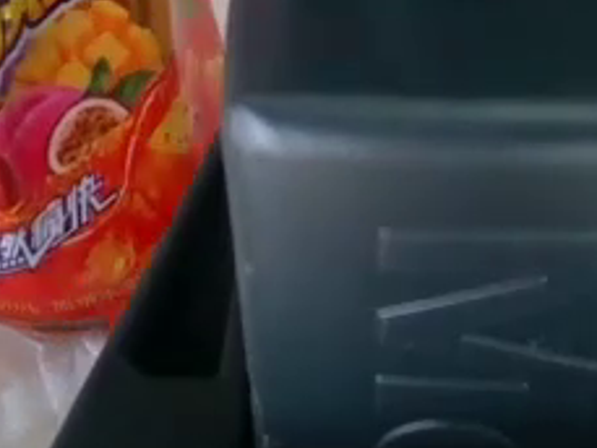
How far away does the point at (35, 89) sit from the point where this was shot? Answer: 4.7 inches
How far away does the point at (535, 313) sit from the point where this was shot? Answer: 2.2 inches
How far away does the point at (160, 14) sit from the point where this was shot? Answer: 4.8 inches
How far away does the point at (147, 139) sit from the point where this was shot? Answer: 5.3 inches
